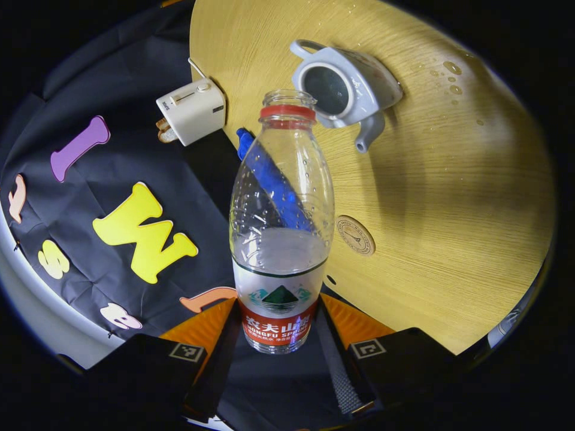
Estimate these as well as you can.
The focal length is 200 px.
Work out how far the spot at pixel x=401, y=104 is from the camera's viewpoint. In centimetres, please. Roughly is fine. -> About 11 centimetres.
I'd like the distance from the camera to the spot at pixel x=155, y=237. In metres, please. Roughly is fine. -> About 0.54 metres.
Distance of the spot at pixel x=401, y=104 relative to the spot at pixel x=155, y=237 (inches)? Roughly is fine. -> About 29 inches.
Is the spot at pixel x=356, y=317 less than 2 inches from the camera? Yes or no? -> No.
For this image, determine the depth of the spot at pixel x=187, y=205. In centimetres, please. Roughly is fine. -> About 57 centimetres.
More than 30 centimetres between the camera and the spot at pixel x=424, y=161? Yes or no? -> No.
